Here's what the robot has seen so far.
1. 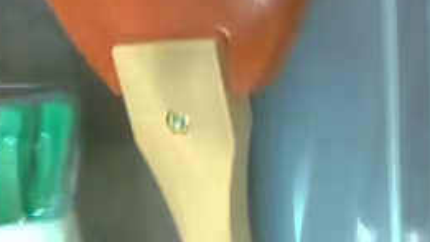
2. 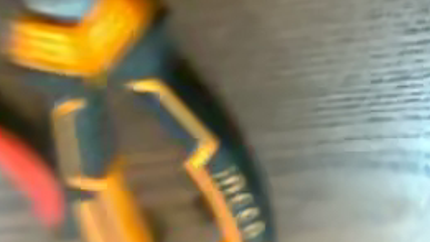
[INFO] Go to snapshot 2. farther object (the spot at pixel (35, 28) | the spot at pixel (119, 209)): The spot at pixel (119, 209).
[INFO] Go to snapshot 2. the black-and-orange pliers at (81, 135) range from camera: 14.6 centimeters.
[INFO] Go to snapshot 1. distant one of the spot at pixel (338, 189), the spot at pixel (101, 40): The spot at pixel (338, 189).
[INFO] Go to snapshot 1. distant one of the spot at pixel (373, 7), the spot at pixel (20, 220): The spot at pixel (373, 7).
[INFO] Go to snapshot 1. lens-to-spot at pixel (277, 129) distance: 20.4 centimeters.
